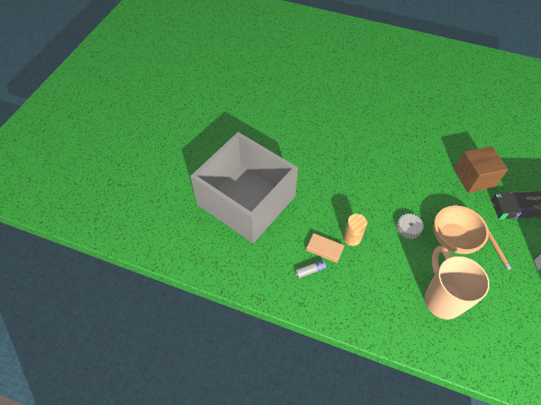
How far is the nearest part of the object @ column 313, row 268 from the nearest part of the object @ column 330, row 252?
1 cm
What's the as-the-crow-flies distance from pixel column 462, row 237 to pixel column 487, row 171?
13 cm
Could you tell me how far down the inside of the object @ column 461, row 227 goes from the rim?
3 cm
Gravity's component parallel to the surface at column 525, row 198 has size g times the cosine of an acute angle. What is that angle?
90°
